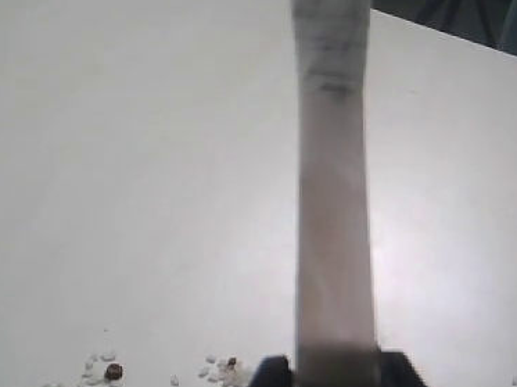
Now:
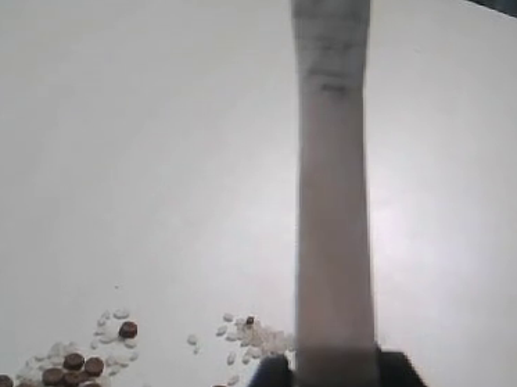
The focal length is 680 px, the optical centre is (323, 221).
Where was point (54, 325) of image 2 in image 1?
[44, 367]
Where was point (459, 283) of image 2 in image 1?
[442, 322]
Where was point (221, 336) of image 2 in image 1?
[203, 377]
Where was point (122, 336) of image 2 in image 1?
[108, 378]
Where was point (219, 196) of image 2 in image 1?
[210, 239]
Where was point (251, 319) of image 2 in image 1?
[233, 360]
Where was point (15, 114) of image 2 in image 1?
[19, 164]
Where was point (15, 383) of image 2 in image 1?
out of view
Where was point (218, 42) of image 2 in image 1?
[217, 88]
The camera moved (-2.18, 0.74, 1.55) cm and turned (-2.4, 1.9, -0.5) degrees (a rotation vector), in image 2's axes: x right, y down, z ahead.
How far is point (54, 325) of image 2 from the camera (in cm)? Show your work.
Match in image 1: (44, 367)
Lens distortion: small
Without the rotation = (44, 367) rotated by (2.4, -1.9, 0.5) degrees = (19, 337)
Parallax in x = 19 - 54 = -35 px
Pixels from centre = 19 - 323 = -304 px
Depth = (focal length * move right - pixels from centre * move ahead) / parallax = (680 * (-2.18) - (-304) * 1.55) / (-35) = (-1482.4 - (-471.2)) / (-35) = -1011.2 / (-35) = 28.9 cm
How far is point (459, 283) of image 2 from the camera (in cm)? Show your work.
Match in image 1: (442, 322)
Lens distortion: small
Without the rotation = (442, 322) rotated by (2.4, -1.9, 0.5) degrees = (418, 294)
Parallax in x = 418 - 459 = -41 px
Pixels from centre = 418 - 323 = 95 px
Depth = (focal length * move right - pixels from centre * move ahead) / parallax = (680 * (-2.18) - 95 * 1.55) / (-41) = (-1482.4 - 147.25) / (-41) = -1629.65 / (-41) = 39.7 cm
